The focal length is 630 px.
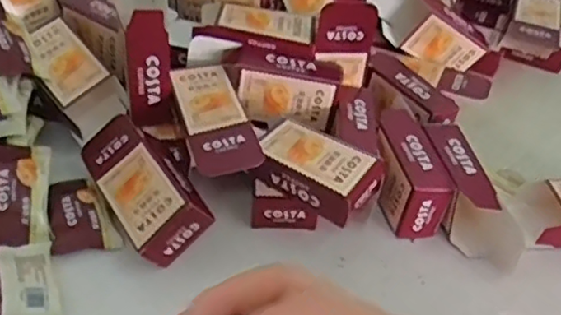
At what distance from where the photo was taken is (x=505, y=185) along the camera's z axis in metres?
0.611

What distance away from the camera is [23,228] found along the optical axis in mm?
492

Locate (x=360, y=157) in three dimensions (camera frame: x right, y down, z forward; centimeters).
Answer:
(6.4, 0.0, 50.3)

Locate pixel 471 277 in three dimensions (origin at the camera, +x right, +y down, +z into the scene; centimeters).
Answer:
(15.4, 9.7, 50.8)

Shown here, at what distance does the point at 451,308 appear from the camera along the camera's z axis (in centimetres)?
48.3

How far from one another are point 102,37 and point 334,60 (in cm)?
22.1

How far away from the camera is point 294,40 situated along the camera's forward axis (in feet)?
1.935

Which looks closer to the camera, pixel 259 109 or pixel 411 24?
pixel 259 109

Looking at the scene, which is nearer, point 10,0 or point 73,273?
point 73,273

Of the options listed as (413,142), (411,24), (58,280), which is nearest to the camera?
(58,280)

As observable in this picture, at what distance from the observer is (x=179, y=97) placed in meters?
0.549

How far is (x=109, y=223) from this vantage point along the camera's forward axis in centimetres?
50.7

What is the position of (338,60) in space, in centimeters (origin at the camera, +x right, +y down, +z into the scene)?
(5.5, -9.2, 59.3)

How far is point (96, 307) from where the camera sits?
0.451 meters

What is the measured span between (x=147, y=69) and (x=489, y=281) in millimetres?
332

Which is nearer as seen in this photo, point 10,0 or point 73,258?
point 73,258

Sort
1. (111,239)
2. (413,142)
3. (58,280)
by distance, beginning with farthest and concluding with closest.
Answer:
1. (413,142)
2. (111,239)
3. (58,280)

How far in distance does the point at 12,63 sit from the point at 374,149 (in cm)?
32.6

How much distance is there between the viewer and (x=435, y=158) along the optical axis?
542 millimetres

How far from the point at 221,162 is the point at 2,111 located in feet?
0.604

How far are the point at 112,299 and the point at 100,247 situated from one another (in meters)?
0.054

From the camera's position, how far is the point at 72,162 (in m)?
0.570
